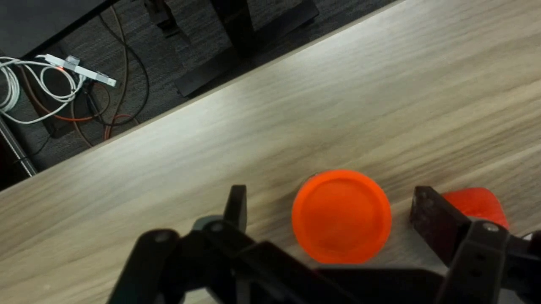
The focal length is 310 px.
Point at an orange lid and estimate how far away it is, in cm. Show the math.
Pixel: (340, 220)
Edge pixels: (292, 216), (391, 216)
Size in the image = 391 − 292 = 99 px
Actual size ≈ 5.1 cm
Depth = focal length × actual size ÷ size in the image = 310 × 5.1 ÷ 99 = 16.0 cm
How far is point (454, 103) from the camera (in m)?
0.208
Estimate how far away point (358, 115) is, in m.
0.210
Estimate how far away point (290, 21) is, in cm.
118.6
